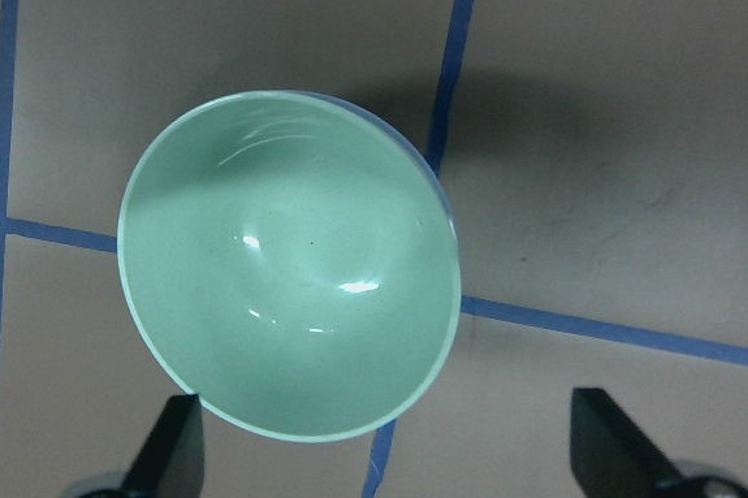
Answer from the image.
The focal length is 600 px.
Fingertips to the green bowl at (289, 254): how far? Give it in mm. 168 mm
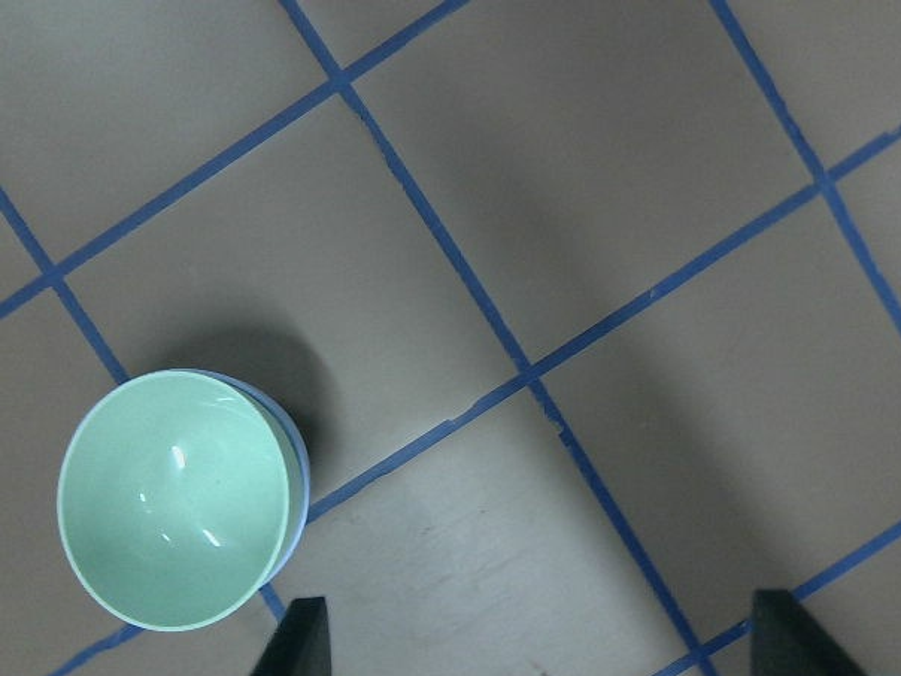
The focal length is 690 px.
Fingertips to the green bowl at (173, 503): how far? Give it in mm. 388 mm
